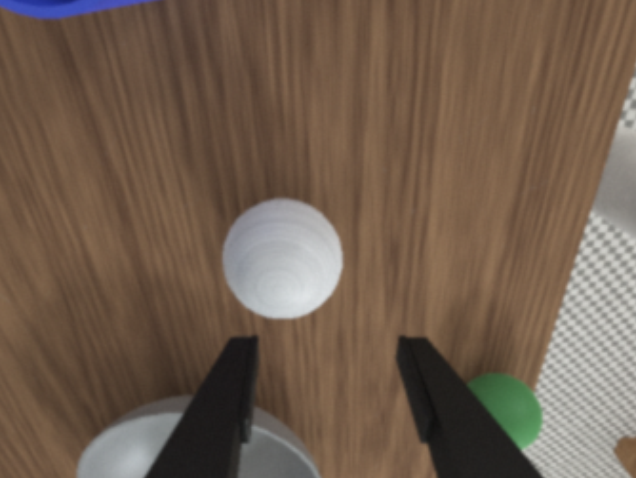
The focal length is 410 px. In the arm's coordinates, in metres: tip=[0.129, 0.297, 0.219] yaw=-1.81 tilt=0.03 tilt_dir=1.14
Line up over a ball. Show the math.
Ball: pixel (282, 258)
Where the gripper would land: (320, 189)
Error right in the image ≈ -0.018 m
Error up in the image ≈ -0.014 m
Image right, in the arm's axes = (cos(yaw), sin(yaw)) = (cos(-1.81), sin(-1.81)) = (-0.237, -0.972)
Image up, in the arm's axes = (-sin(yaw), cos(yaw)) = (0.972, -0.237)
Move = error right × image right + error up × image up = -0.018 × (-0.237, -0.972) + (-0.014) × (0.972, -0.237) = (-0.009, 0.021) m
Target = tip + move = (0.129, 0.297) + (-0.009, 0.021) = (0.120, 0.318) m
Length of the move = √((-0.009)² + 0.021²) = 0.023 m
Lined up to begin with (within 0.02 m)? 0.023 ≥ 0.02, so no
